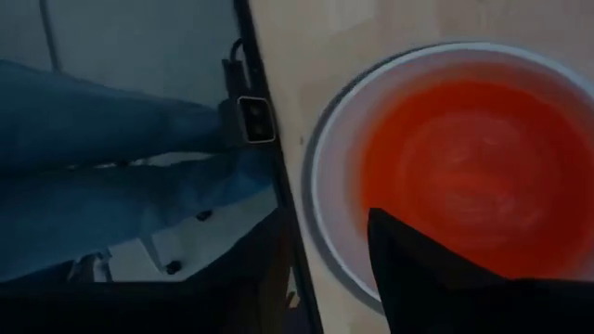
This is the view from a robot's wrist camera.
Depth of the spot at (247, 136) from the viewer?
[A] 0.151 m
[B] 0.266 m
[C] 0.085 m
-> B
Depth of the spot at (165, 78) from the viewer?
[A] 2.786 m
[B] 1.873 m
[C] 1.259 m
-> C
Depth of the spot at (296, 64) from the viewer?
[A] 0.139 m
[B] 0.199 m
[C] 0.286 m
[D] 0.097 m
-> C
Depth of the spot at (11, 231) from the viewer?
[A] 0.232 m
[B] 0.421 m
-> B
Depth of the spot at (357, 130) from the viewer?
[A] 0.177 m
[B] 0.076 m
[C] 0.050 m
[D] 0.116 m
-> A
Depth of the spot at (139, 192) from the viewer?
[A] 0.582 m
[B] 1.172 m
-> A
